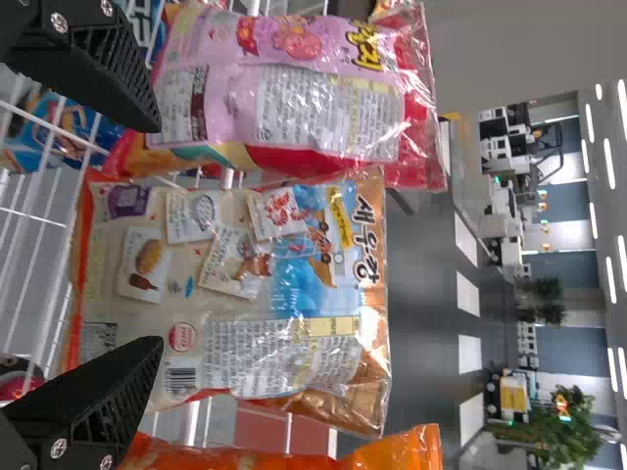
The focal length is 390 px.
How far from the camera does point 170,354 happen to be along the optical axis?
0.202m

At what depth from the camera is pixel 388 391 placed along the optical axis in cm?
23.2

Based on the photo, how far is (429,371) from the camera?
4.261 m

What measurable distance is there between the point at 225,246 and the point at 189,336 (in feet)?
0.170

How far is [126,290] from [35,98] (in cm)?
24.7

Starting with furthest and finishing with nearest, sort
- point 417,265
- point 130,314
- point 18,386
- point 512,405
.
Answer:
1. point 512,405
2. point 417,265
3. point 18,386
4. point 130,314

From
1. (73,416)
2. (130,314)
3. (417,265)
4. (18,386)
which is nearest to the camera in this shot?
(73,416)

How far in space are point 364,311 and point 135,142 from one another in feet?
0.624

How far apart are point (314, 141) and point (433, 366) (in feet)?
15.192

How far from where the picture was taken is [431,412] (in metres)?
4.192

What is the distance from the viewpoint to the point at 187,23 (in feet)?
0.935

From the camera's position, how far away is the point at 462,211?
605.1 cm

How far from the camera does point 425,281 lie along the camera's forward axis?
14.613 ft

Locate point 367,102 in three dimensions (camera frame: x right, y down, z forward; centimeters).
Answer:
(3.5, -9.1, 26.7)

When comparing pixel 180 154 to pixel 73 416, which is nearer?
pixel 73 416

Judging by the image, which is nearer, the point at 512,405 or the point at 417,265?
the point at 417,265

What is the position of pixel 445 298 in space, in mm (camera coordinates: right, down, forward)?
(1649, 850, 4993)

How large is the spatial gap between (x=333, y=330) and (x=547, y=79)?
2.252 metres

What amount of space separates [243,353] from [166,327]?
0.143 ft

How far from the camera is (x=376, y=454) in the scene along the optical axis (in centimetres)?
21.6

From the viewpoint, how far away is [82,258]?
239 millimetres

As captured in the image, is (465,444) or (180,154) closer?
(180,154)

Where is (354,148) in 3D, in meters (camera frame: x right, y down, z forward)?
(0.025, -0.058, 0.263)
